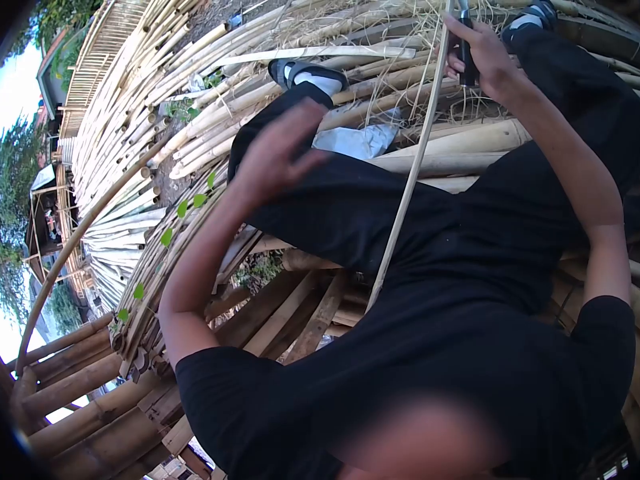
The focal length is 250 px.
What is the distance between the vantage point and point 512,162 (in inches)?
11.84

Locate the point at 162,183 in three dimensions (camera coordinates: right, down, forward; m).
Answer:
(-1.299, -0.442, 1.665)

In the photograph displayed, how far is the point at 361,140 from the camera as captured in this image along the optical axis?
63.4 cm

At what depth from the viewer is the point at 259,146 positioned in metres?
0.331

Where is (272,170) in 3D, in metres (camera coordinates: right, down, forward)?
(-0.066, -0.096, 0.328)

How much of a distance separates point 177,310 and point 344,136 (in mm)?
603

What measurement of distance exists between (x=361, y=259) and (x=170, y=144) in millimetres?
1460

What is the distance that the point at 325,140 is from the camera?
66.0 cm

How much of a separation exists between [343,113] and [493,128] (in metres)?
0.454

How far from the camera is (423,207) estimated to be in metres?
0.368

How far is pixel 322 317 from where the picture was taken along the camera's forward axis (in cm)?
57.5

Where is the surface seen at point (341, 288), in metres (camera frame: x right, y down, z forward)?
(0.060, 0.138, 0.691)

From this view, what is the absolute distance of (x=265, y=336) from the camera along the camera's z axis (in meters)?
0.553

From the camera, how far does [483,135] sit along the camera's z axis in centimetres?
39.7

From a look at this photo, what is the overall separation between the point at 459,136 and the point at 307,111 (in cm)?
33.5

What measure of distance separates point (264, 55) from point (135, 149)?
168.2 cm

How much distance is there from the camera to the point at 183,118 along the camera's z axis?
135.9 cm

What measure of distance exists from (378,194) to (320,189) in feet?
0.319
